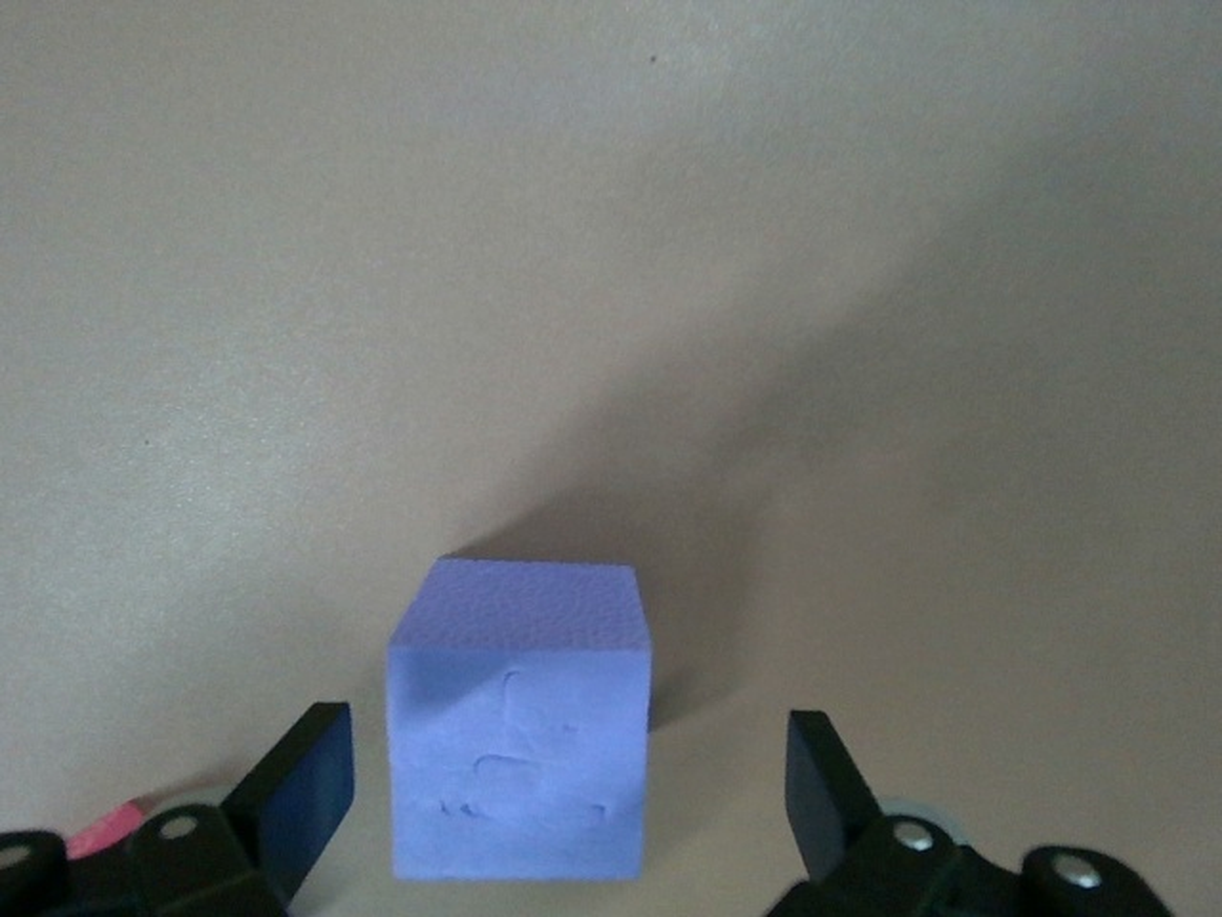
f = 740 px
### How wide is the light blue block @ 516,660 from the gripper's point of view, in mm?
57

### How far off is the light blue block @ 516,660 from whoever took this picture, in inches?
6

